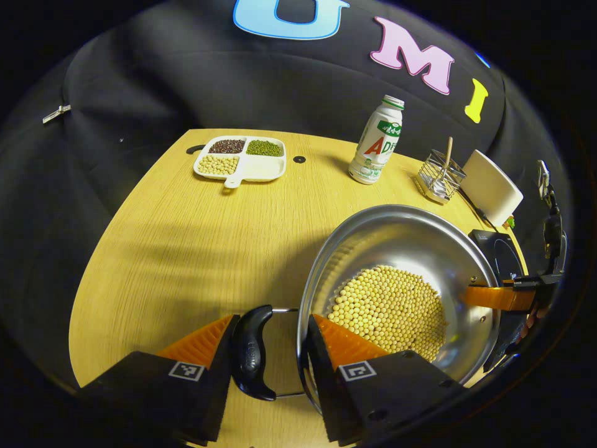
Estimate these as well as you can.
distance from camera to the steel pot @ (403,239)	22.7 centimeters
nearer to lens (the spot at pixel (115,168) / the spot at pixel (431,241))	the spot at pixel (431,241)
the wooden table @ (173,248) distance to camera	19.7 centimeters
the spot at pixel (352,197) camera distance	33.6 centimeters
